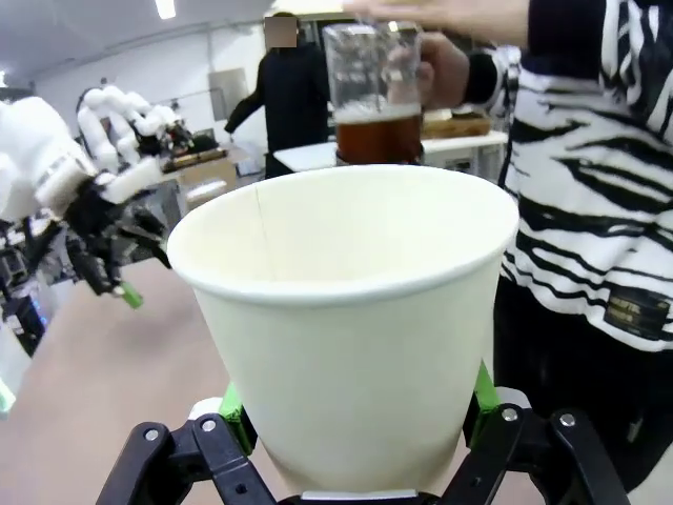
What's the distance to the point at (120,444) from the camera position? 34.5 centimetres
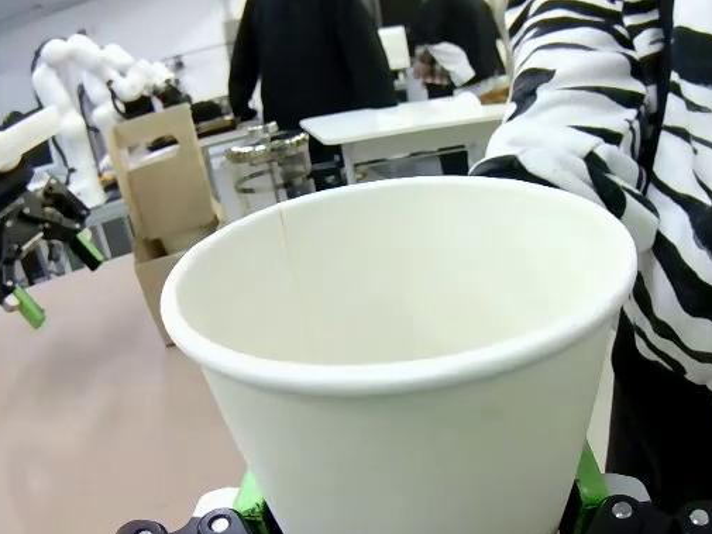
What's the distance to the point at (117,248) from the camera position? 251.3 centimetres
